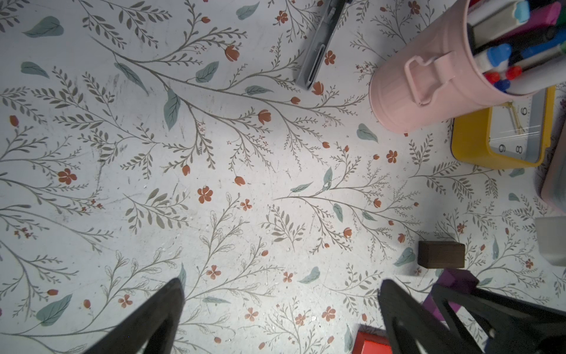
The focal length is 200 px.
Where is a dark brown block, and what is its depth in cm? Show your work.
Pixel: (443, 255)
Opposite edges: (418, 254), (464, 254)
Span in pixels = 464 − 418 = 46 px
Physical span ≈ 6.1 cm
Distance from the camera = focal length × physical span ÷ span in pixels = 200 × 6.1 ÷ 46 = 26.5 cm
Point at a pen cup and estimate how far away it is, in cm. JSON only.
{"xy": [429, 85], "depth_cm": 17.7}
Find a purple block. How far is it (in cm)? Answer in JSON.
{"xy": [457, 279], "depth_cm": 19.9}
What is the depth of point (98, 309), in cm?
19.3
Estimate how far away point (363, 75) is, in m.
0.252
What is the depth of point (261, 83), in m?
0.227
